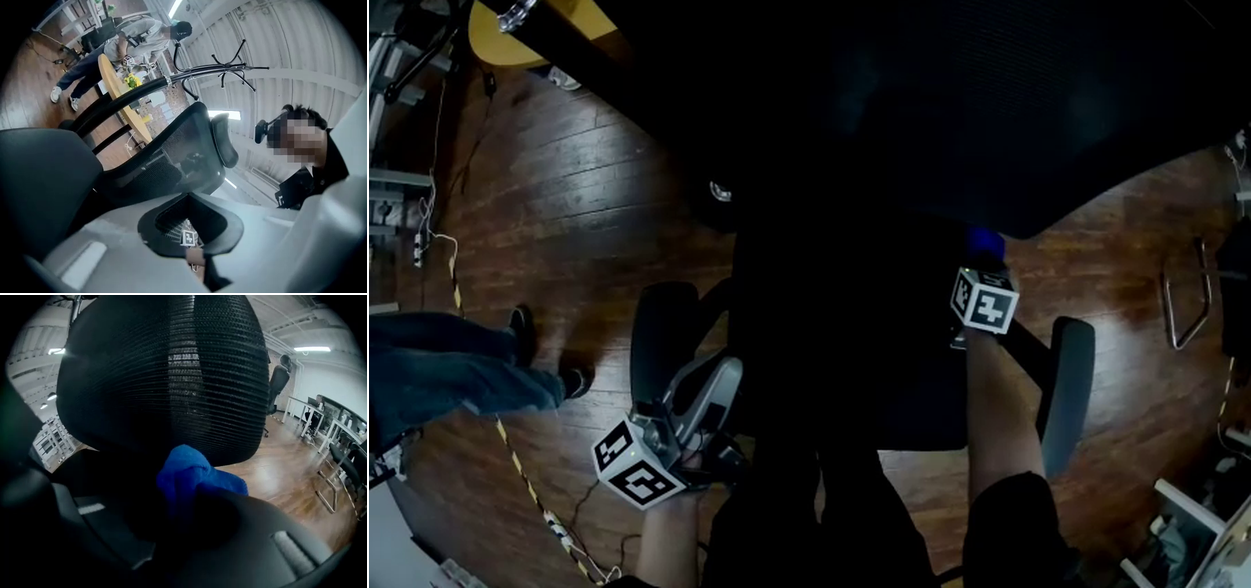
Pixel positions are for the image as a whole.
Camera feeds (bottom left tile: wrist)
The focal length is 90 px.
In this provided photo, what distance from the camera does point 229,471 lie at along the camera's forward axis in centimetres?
75.5

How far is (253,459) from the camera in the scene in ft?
2.667

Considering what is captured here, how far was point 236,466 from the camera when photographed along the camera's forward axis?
0.779 metres

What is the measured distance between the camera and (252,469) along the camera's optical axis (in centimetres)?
71.9

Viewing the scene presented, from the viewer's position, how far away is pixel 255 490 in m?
0.546

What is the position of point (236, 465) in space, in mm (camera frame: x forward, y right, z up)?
(787, 531, -266)

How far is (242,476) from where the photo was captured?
679mm

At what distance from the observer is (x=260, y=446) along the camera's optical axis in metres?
0.967

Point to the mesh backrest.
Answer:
[171,369]

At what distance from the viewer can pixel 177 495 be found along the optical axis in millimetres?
74

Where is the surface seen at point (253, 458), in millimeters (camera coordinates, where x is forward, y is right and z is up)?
(819, 776, -218)
